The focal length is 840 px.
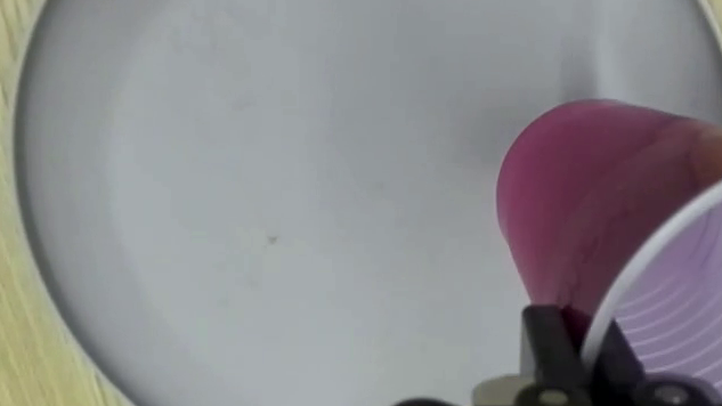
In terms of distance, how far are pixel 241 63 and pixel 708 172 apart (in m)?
0.188

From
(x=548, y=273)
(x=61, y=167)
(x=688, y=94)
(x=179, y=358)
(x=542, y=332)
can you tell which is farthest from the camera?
(x=179, y=358)

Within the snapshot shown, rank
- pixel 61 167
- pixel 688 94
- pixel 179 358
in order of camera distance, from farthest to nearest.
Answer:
1. pixel 179 358
2. pixel 61 167
3. pixel 688 94

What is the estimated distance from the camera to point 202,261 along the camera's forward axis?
326 mm

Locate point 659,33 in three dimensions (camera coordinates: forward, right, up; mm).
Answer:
(280, 100, 56)

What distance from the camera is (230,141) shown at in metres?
0.309

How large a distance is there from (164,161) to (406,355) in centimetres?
11.9

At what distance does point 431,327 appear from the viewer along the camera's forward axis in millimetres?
328

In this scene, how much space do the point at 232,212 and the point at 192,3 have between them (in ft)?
0.246

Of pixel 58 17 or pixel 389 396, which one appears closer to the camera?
pixel 58 17

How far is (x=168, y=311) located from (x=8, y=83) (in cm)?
10.0

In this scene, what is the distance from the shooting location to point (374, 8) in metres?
0.288

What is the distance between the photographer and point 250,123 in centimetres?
30.6

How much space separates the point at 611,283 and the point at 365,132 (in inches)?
6.65

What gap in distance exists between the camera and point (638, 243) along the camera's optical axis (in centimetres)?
14.6

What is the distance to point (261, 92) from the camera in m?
0.302

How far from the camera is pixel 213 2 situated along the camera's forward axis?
29.3 centimetres

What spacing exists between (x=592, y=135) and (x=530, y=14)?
7.3 cm

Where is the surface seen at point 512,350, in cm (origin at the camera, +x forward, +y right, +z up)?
(32.9, 6.1, -5.9)

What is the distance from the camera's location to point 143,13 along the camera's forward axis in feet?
0.970

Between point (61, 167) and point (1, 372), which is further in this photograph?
point (1, 372)

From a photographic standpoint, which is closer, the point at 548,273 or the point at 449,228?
the point at 548,273

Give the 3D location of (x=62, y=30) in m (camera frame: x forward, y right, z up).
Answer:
(0.296, -0.100, 0.057)
